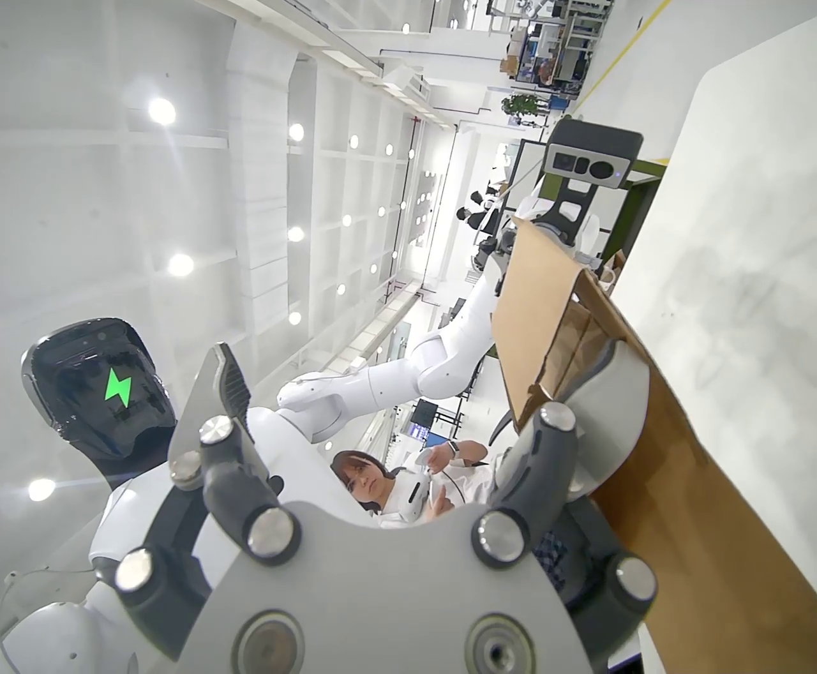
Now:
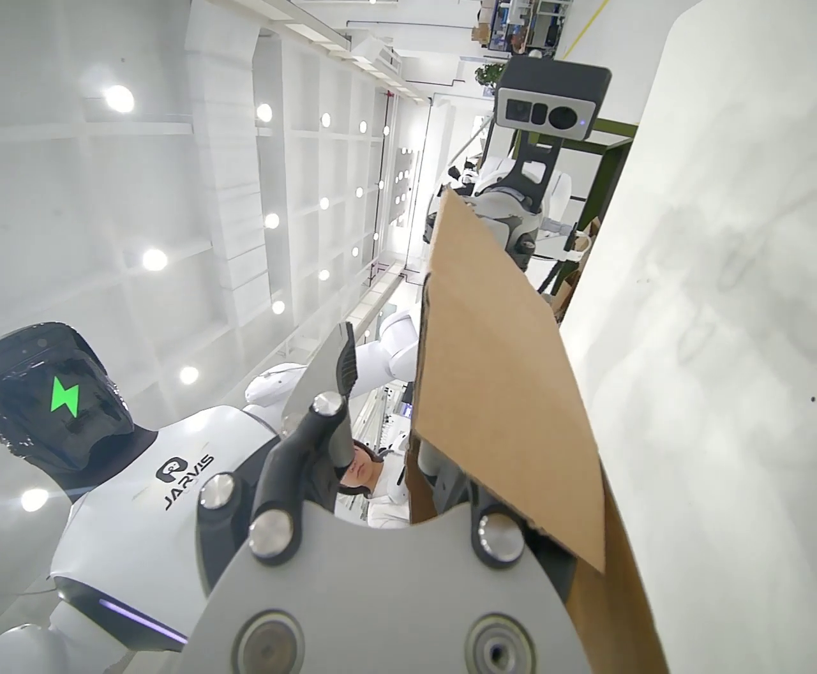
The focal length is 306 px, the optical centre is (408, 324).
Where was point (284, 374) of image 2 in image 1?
[317, 382]
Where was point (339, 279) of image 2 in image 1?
[356, 294]
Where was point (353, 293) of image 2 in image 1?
[368, 309]
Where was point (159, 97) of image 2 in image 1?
[200, 112]
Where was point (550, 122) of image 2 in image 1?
[590, 172]
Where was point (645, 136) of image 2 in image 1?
[668, 179]
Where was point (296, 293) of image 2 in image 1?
[313, 306]
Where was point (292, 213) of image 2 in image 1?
[315, 228]
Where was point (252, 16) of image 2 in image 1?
[291, 41]
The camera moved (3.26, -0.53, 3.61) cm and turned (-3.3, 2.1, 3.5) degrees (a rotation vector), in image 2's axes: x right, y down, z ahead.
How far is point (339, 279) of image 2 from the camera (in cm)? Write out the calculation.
In image 1: (356, 294)
Lens distortion: small
Without the rotation = (356, 294) rotated by (3.3, -2.1, -3.5) degrees = (342, 279)
Shift in x = 342 - 339 = 3 px, too small to triangulate
Depth by eye ≈ 630.2 cm
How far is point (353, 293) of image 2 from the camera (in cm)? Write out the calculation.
In image 1: (368, 309)
Lens distortion: small
Without the rotation = (368, 309) rotated by (3.3, -2.1, -3.5) degrees = (355, 294)
Shift in x = 355 - 353 = 2 px, too small to triangulate
Depth by eye ≈ 671.0 cm
